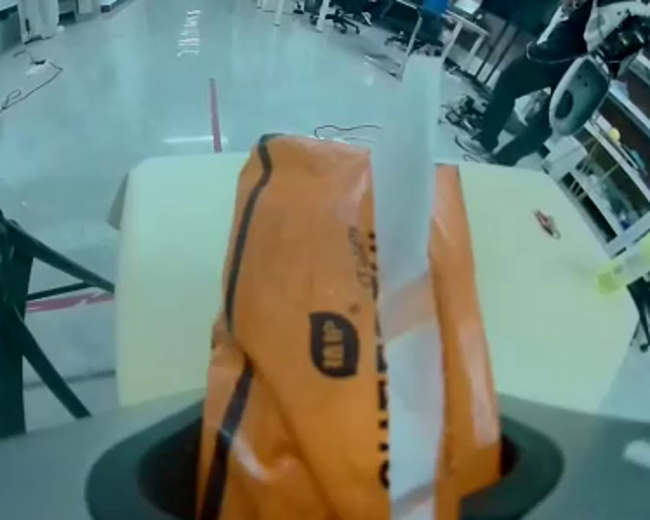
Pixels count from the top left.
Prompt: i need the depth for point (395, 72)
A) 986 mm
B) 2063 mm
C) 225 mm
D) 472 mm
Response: B)

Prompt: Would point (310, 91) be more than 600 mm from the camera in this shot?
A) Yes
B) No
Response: A)

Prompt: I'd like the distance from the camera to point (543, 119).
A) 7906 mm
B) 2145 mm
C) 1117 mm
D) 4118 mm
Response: C)

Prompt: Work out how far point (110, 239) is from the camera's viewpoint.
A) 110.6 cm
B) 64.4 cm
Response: B)

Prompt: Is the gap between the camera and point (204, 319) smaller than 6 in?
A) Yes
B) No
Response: B)

